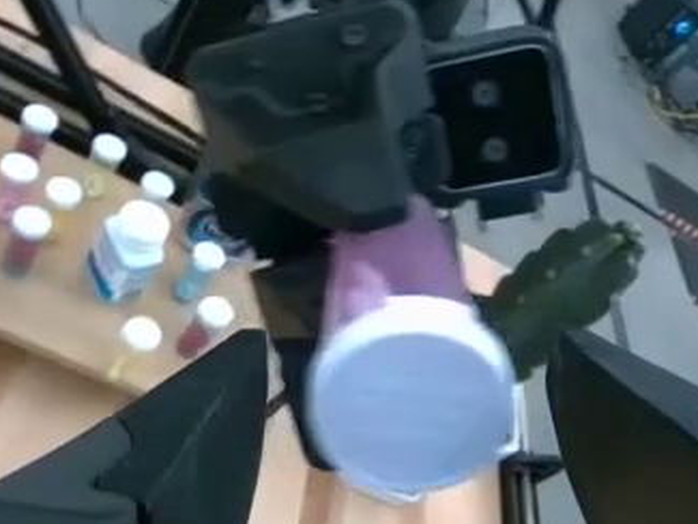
Q1. Range to the point at (514, 74)? Answer in cm.
A1. approximately 21 centimeters

Q2. Camera distance of the point at (632, 114)? Answer in cm.
A2. approximately 426 centimeters

Q3. What's the camera's distance to the point at (86, 41)? Answer in cm.
A3. approximately 78 centimeters

Q4. How far into the scene is the point at (151, 239), counting from the camera? Answer in cm.
A4. approximately 53 centimeters

Q5. is the camera less than 30 centimeters away from the point at (153, 220)
True or false?
A5. false

Q6. Please give distance of the point at (424, 86) from the point at (514, 74). Answer in cm.
A6. approximately 5 centimeters

Q7. what is distance of the point at (424, 86) to the camera
Answer in cm.
A7. approximately 17 centimeters

